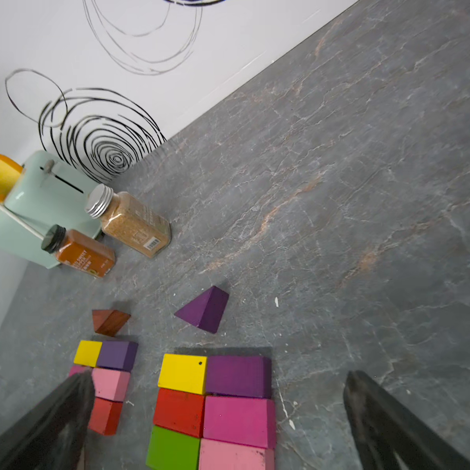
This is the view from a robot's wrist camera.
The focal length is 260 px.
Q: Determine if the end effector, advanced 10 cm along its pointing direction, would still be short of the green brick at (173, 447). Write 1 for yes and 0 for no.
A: 0
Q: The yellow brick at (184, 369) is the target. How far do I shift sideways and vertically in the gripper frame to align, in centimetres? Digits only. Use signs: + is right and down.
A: -4, 14
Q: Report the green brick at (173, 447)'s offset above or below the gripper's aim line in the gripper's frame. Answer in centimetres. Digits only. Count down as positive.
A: 17
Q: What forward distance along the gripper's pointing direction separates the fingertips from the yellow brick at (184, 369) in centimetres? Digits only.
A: 12
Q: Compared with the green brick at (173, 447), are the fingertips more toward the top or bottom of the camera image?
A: top
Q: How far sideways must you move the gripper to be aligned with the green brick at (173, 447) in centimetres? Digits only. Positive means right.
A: -4
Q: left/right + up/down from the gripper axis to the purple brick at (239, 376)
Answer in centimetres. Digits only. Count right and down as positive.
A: 2, 11
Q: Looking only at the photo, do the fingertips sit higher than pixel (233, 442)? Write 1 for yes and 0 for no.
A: 1
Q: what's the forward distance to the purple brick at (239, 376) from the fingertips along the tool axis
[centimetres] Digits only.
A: 9
